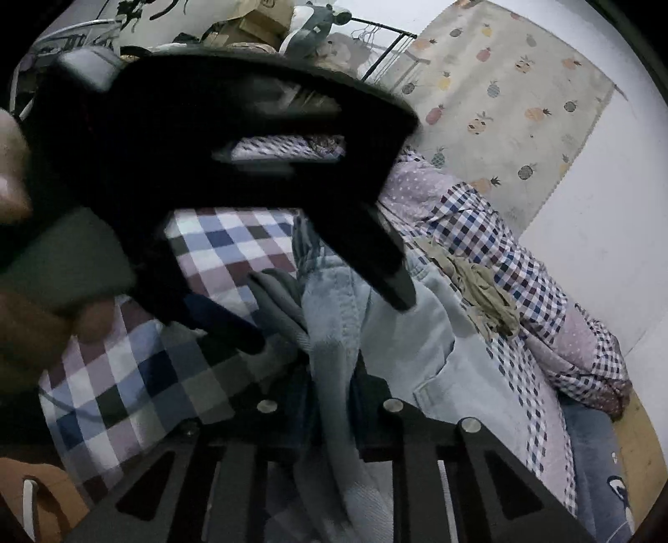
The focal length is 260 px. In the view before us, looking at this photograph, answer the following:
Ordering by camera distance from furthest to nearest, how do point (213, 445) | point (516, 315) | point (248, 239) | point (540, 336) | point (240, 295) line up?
point (540, 336)
point (516, 315)
point (248, 239)
point (240, 295)
point (213, 445)

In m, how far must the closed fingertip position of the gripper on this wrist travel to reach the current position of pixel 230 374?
0.07

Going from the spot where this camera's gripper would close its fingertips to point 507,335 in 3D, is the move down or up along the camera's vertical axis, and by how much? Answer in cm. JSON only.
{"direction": "down", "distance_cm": 8.7}

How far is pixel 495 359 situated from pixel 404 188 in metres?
0.63

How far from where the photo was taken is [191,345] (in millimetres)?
152

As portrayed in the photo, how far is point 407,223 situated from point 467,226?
0.694ft

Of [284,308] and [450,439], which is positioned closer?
[450,439]

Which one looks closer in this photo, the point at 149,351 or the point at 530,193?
the point at 149,351

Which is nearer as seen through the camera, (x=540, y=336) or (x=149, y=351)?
(x=149, y=351)

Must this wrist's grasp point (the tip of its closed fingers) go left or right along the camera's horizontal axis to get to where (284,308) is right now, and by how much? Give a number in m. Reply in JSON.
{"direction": "left", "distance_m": 0.026}

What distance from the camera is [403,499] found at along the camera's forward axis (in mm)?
43

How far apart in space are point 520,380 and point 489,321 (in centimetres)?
18.0

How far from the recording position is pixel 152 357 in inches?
5.25

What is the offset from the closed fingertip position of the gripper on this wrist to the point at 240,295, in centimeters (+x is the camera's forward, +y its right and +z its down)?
(7.2, -7.3, -3.3)

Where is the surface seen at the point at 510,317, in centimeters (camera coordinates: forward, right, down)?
(55.6, 47.7, 7.1)

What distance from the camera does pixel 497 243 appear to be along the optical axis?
2.411 feet

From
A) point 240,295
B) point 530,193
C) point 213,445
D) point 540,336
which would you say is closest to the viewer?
point 213,445

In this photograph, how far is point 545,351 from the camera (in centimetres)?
65.7

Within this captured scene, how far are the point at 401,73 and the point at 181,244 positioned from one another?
1680 millimetres

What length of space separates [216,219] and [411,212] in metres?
0.72

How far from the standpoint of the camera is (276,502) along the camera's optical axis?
11.0 centimetres

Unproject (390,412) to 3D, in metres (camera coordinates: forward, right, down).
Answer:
(0.074, 0.020, 0.039)

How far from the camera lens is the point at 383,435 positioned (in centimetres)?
6.8

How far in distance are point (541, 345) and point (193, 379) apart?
0.99m

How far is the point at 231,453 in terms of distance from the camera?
0.06 meters

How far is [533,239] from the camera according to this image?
39.27 inches

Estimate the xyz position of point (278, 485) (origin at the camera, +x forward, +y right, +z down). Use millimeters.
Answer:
(117, -29, 114)
